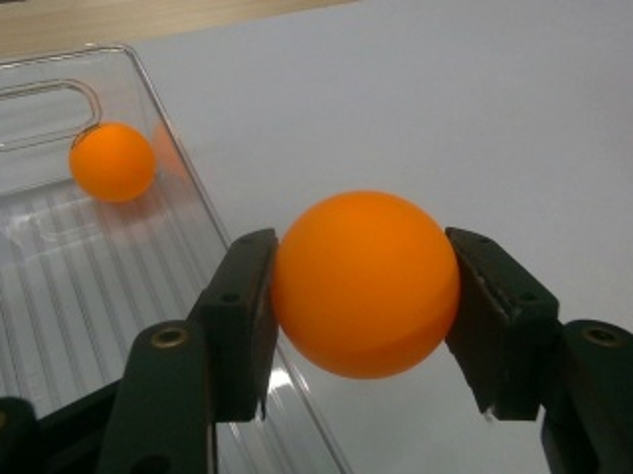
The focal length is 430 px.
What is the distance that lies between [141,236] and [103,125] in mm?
57

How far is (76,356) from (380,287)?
0.174 m

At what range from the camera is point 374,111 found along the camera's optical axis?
1.002ft

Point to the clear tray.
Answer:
[48, 297]

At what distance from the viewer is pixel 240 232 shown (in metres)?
0.236

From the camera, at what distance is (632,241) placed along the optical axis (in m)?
0.282

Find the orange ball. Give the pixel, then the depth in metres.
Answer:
(362, 285), 0.068 metres

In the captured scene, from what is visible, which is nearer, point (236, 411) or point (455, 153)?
point (236, 411)

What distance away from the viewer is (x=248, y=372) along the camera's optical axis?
7.5 centimetres

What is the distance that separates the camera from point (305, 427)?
0.624 ft

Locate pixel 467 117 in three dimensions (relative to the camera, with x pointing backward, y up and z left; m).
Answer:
(-0.320, 0.090, -0.113)

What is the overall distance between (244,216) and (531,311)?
198mm

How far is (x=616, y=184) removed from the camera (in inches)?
12.17

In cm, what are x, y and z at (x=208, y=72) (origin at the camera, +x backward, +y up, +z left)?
(-29.8, 11.5, 7.5)

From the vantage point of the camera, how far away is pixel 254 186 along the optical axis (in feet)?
0.833

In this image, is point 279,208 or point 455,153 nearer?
point 279,208

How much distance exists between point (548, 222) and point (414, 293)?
25.2 cm

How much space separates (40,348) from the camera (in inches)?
7.41

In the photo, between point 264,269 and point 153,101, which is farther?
point 153,101
